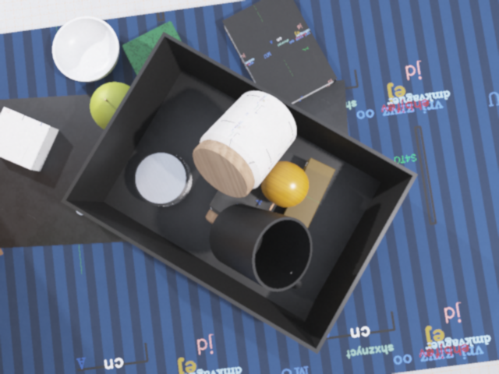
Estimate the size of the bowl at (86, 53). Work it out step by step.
True size: about 10.1 cm
Edge pixels: (86, 16), (86, 81)
Apparent size = 81 - 16 = 65 px
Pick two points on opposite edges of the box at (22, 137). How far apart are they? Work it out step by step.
True size: about 7.3 cm
Edge pixels: (12, 161), (31, 118)
Apparent size = sqrt((31 - 12)^2 + (161 - 118)^2) = 47 px
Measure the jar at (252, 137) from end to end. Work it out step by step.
True size: about 13.0 cm
Edge pixels: (209, 182), (284, 105)
Apparent size = sqrt((284 - 209)^2 + (182 - 105)^2) = 107 px
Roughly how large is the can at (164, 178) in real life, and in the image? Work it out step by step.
True size: about 8.6 cm
Edge pixels: (134, 178), (191, 178)
Apparent size = 191 - 134 = 57 px
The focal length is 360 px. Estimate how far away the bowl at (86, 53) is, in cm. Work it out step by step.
Distance = focal length * true size / apparent size = 360 * 10.1 / 65 = 55.9 cm
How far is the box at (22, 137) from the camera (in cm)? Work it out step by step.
Distance = focal length * true size / apparent size = 360 * 7.3 / 47 = 55.9 cm
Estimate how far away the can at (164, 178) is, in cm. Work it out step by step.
Distance = focal length * true size / apparent size = 360 * 8.6 / 57 = 54.3 cm
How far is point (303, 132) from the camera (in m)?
0.55
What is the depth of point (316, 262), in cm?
57.4
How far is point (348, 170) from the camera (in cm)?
58.1
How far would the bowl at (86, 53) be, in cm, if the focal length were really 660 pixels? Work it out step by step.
Distance = focal length * true size / apparent size = 660 * 10.1 / 65 = 102.6 cm
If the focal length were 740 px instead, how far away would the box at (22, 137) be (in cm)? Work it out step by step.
Distance = focal length * true size / apparent size = 740 * 7.3 / 47 = 114.9 cm
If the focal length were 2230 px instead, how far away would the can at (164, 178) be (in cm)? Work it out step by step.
Distance = focal length * true size / apparent size = 2230 * 8.6 / 57 = 336.5 cm
